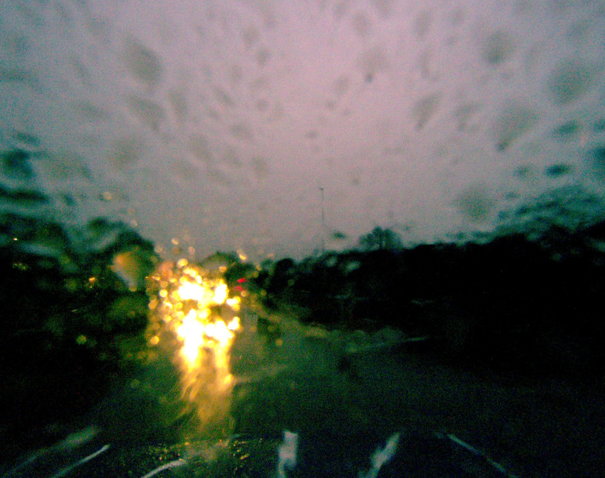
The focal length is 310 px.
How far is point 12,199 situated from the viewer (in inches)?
207

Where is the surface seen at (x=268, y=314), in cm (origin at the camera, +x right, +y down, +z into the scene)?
(-148, 313, 1247)

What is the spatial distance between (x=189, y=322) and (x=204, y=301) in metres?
1.10

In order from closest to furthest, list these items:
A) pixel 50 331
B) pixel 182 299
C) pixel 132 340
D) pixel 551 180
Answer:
pixel 50 331, pixel 132 340, pixel 182 299, pixel 551 180

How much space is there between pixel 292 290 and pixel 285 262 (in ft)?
28.3

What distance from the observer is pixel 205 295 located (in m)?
13.3

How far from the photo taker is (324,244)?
2354 cm

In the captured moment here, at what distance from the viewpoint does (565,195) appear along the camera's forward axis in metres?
36.7

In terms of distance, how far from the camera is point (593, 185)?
1402 inches

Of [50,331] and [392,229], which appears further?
[392,229]

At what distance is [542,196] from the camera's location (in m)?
37.5

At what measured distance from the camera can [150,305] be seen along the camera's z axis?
58.1ft

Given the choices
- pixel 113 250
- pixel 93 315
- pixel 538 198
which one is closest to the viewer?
pixel 93 315

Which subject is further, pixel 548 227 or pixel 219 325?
pixel 548 227

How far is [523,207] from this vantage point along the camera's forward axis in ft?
125

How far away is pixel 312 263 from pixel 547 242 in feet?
60.8

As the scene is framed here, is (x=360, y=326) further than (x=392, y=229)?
No

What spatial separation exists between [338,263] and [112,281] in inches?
637

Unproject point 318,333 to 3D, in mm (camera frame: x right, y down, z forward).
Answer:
(382, 2541, 8060)

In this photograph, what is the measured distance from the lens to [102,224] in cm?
2997

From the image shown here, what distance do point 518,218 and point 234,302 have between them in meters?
34.9

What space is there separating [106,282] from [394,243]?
6550cm

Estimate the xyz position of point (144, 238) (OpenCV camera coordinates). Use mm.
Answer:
(-15965, 86, 30839)
